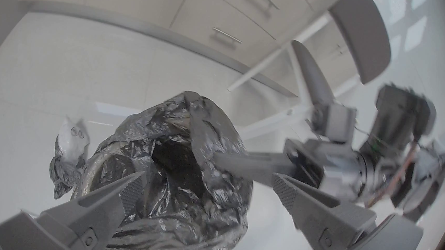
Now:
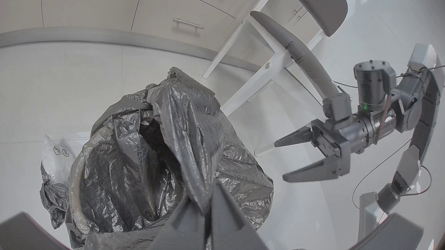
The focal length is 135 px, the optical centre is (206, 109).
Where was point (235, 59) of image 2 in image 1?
[265, 78]
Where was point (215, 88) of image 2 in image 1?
[237, 103]
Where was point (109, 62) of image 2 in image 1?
[141, 54]
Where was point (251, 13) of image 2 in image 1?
[292, 41]
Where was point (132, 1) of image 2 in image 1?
[176, 1]
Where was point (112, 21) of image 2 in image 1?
[153, 16]
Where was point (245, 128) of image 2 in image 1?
[254, 150]
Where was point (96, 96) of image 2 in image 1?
[122, 86]
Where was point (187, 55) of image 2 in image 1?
[218, 62]
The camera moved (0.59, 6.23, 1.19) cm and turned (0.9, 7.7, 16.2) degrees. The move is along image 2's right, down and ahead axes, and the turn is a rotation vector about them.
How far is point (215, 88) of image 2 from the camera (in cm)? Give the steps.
Match in image 1: (237, 103)
Lens distortion: small
Corrected for the turn = (237, 103) rotated by (-0.9, -7.7, -16.2) degrees = (216, 99)
Disparity in y = 99 - 88 = 11 px
Pixels from centre = 99 - 109 = -10 px
Depth = (focal length * move down - pixels from centre * move ahead) / disparity = (135 * 6.23 - (-10) * 1.19) / 11 = (841.05 - (-11.9)) / 11 = 852.95 / 11 = 77.5 cm
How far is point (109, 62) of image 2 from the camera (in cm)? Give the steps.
Match in image 1: (141, 54)
Lens distortion: too large to triangulate
Estimated depth ≈ 46.4 cm
